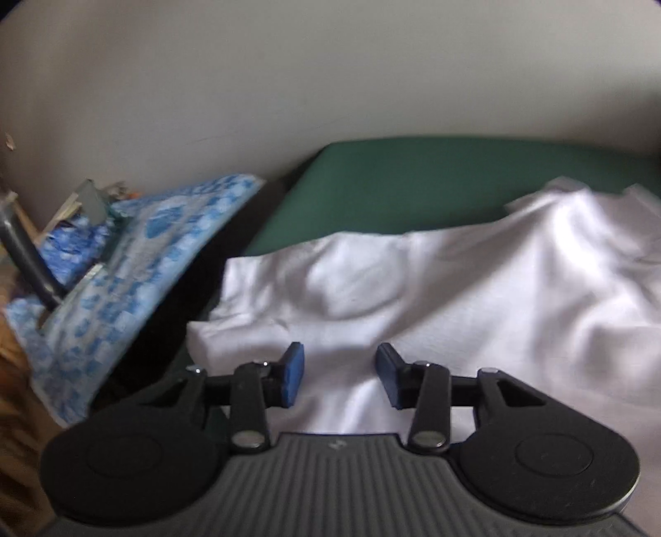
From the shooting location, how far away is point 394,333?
168mm

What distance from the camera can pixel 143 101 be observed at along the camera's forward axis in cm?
46.6

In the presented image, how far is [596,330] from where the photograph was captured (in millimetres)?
134

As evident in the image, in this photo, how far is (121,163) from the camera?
23.39 inches

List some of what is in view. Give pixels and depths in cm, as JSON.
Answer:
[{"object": "blue patterned cloth", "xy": [136, 256], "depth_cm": 36.5}, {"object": "white garment", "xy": [434, 289], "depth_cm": 18.6}]

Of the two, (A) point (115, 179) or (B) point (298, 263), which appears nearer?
(B) point (298, 263)

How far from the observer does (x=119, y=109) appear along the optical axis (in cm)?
48.4

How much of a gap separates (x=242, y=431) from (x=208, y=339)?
13.2 cm

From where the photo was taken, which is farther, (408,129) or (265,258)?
(408,129)

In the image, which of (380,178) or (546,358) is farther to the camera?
(380,178)

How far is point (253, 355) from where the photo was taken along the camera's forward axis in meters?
0.17

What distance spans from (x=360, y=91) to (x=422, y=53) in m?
0.11

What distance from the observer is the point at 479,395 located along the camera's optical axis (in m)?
0.08

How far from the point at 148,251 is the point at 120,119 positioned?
1.385ft

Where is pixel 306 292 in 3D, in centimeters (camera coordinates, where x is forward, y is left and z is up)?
(20.6, 2.2, -1.1)

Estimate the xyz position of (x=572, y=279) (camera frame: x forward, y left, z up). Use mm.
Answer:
(158, -151, -2)

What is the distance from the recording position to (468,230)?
0.710 ft

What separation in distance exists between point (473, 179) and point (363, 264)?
0.581 feet
